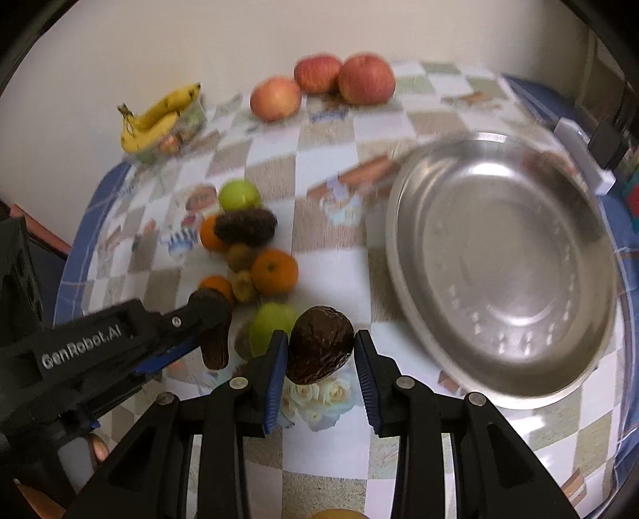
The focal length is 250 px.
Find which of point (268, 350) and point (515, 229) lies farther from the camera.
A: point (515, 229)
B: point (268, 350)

A

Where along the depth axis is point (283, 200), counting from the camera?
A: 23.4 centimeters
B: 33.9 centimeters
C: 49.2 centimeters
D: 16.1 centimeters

A

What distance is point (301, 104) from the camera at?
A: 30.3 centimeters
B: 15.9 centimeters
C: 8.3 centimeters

A

